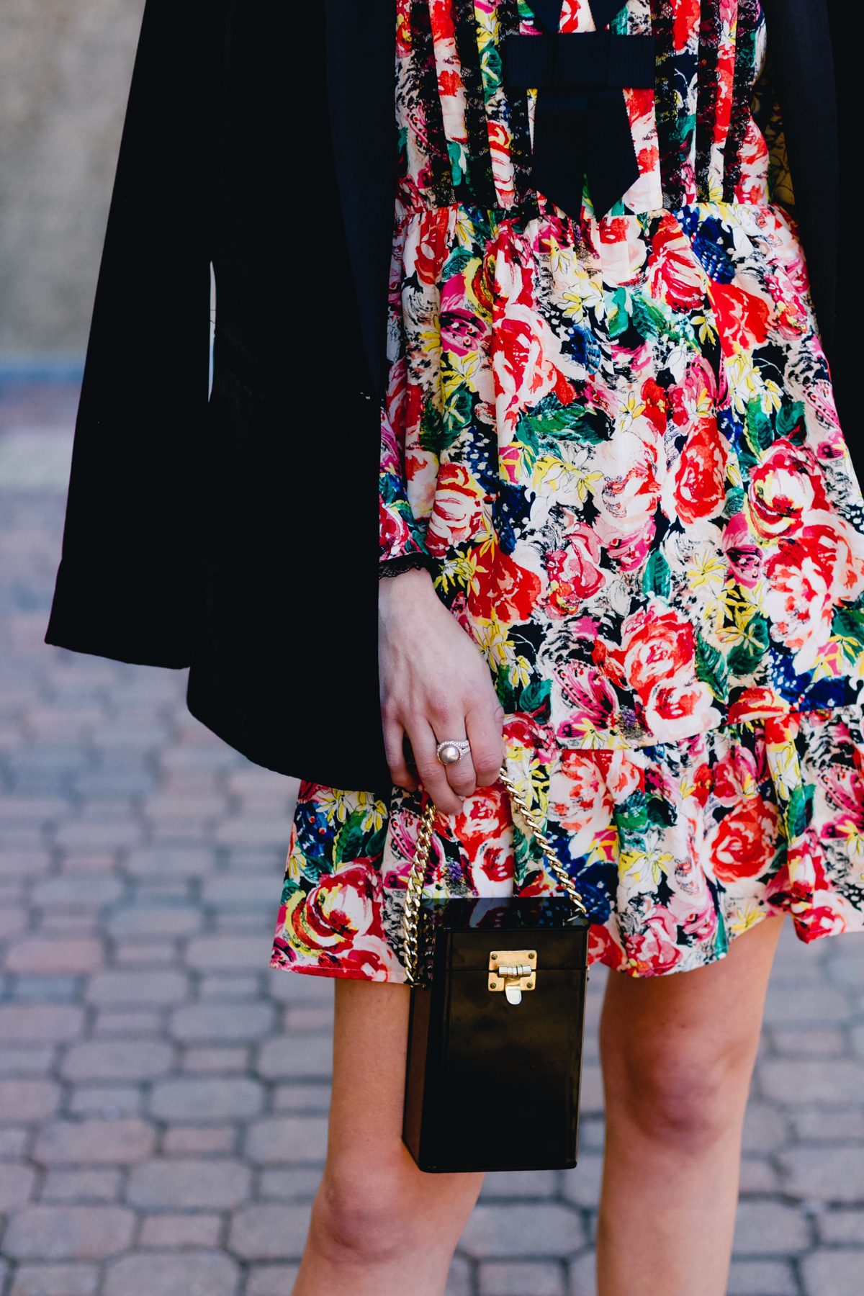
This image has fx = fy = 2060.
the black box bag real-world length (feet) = 1.1
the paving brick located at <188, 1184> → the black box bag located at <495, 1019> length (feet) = 3.5
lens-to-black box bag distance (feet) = 5.6
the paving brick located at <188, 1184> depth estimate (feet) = 8.7
